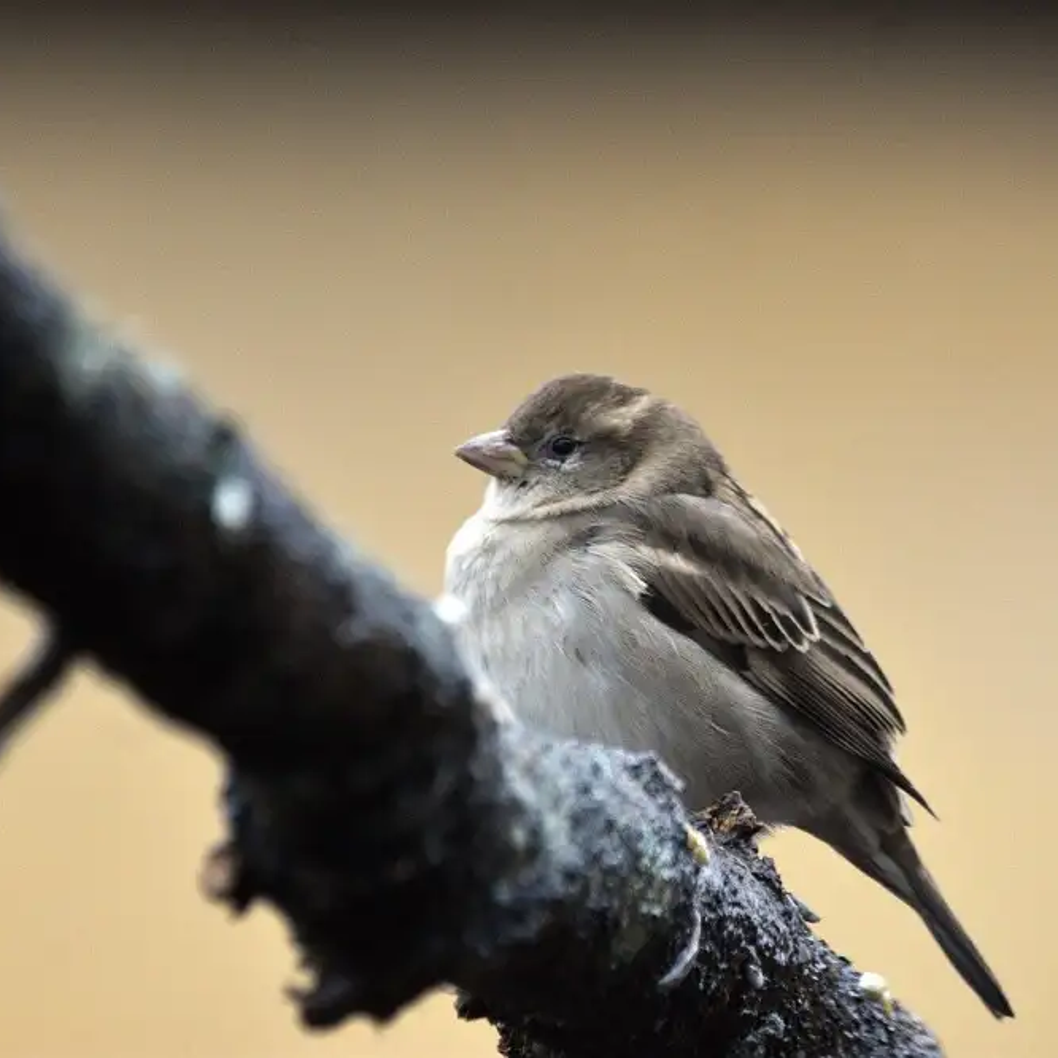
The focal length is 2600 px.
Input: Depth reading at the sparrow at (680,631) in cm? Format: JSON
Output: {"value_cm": 42.8}
